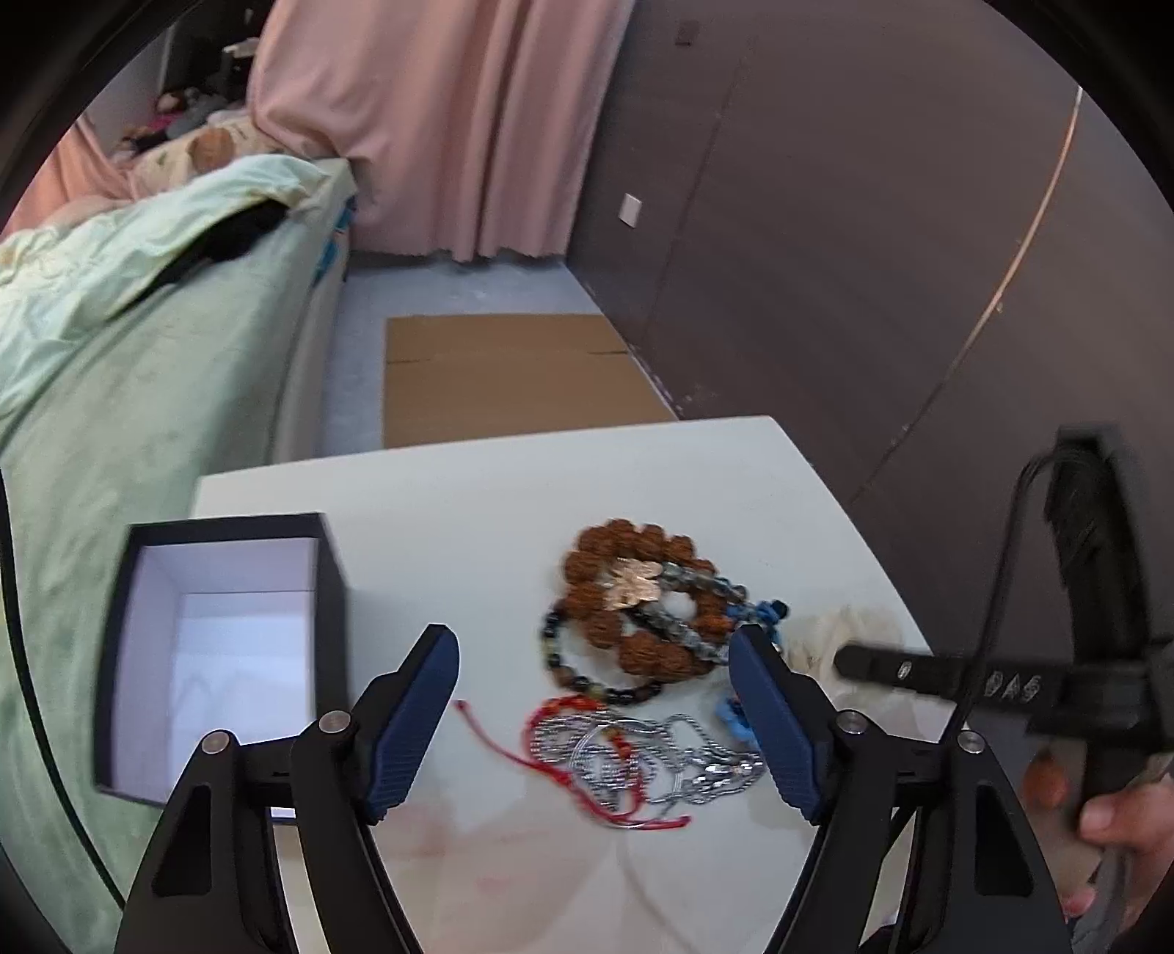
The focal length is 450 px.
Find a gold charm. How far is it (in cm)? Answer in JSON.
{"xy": [633, 584], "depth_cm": 22.3}
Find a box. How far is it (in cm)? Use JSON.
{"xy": [458, 376], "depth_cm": 101.1}
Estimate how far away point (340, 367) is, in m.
0.946
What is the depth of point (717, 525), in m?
0.274
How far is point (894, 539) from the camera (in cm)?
58.1
